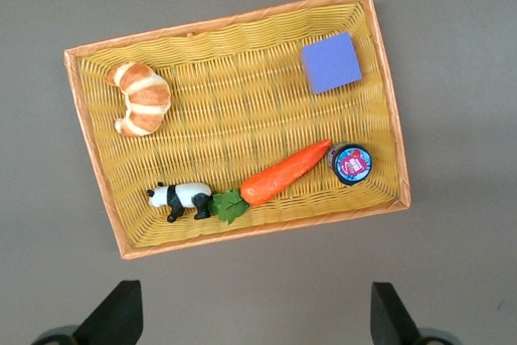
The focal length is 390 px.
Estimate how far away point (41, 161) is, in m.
0.567
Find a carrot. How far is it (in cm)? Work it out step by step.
Location: (263, 186)
Edges: (243, 197), (324, 154)
Size in the image = √((324 − 243)² + (197 − 154)²) = 92 px
True size ≈ 12.6 cm
Distance from the camera = focal length × true size ÷ size in the image = 390 × 12.6 ÷ 92 = 53.4 cm
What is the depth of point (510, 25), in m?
0.539
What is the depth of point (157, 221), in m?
0.559
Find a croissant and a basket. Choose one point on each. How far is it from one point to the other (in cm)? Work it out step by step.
Croissant: at (147, 91), depth ≈ 50.4 cm
Basket: at (244, 111), depth ≈ 55.4 cm
Difference across the image ≈ 12.4 cm
Depth difference = 55.4 − 50.4 = 5.0 cm
Distance = √(difference across the image² + depth difference²) = √(12.4² + 5.0²) = 13.4 cm
